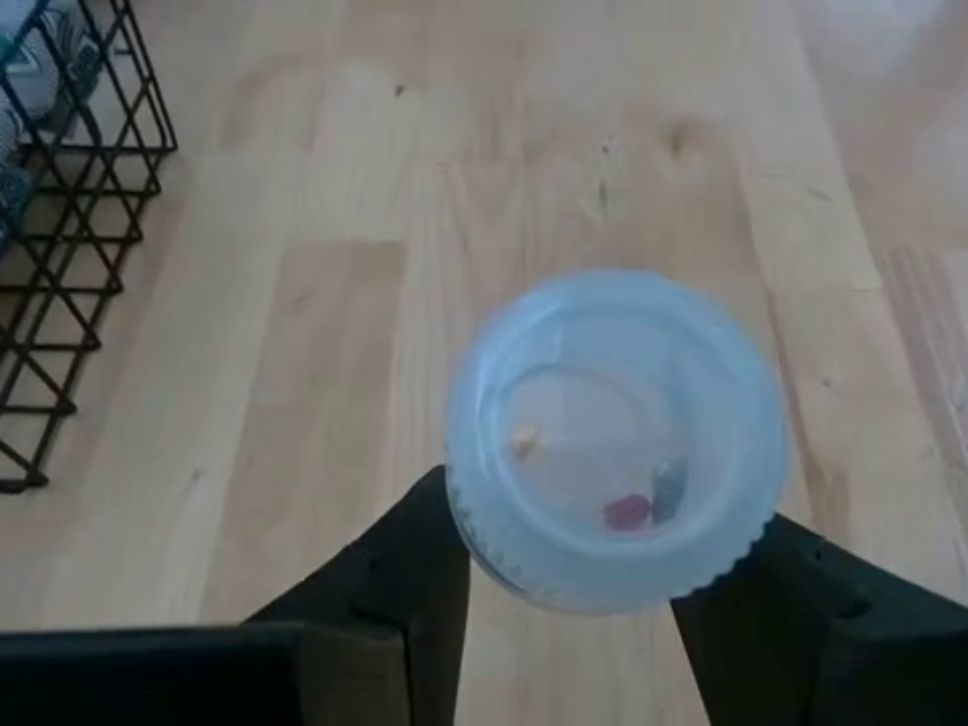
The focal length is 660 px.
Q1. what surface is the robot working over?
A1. It's working over a light wood surface with visible planks and knots.

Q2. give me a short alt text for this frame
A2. Gripper holding a round translucent container

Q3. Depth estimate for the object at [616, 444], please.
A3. about 7.2 cm

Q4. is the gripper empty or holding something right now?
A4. holding something

